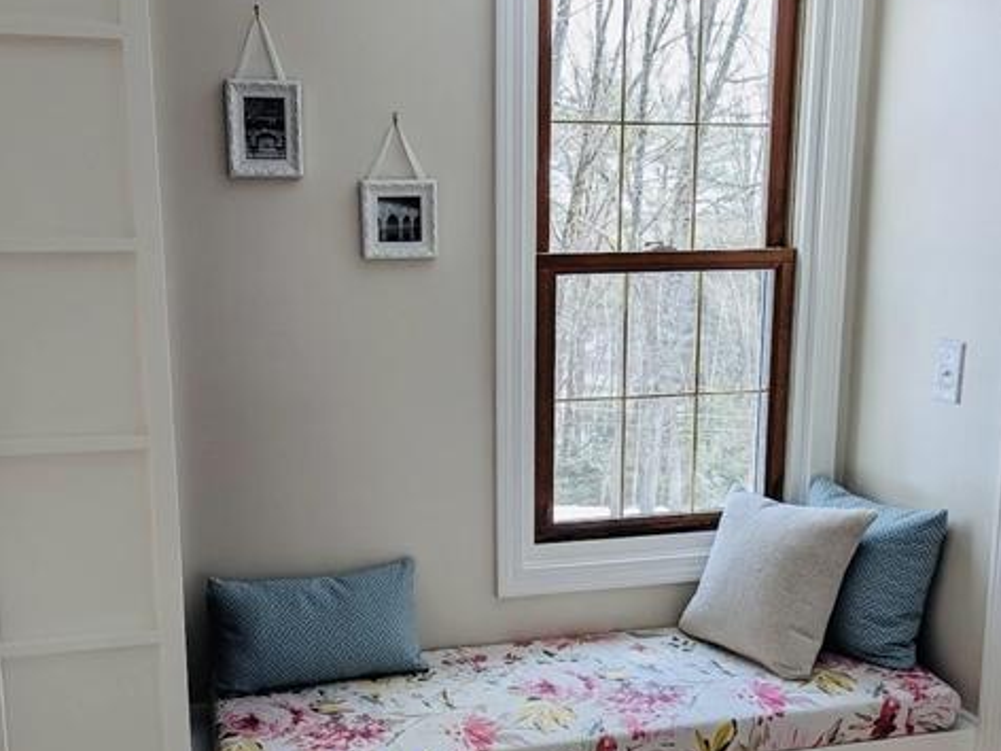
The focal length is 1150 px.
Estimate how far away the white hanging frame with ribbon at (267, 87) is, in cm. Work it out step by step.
Edges: (258, 6), (262, 180)
Physical size ≈ 35.9 cm
Size in pixels = sqrt((262 - 258)^2 + (180 - 6)^2) = 174 px
Distance from the camera = focal length * physical size / size in pixels = 1150 * 35.9 / 174 = 237.3 cm
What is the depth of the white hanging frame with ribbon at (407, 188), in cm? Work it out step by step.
Edges: (397, 114), (397, 261)
Physical size ≈ 32.1 cm
Size in pixels = 261 - 114 = 147 px
Distance from the camera = focal length * physical size / size in pixels = 1150 * 32.1 / 147 = 251.1 cm
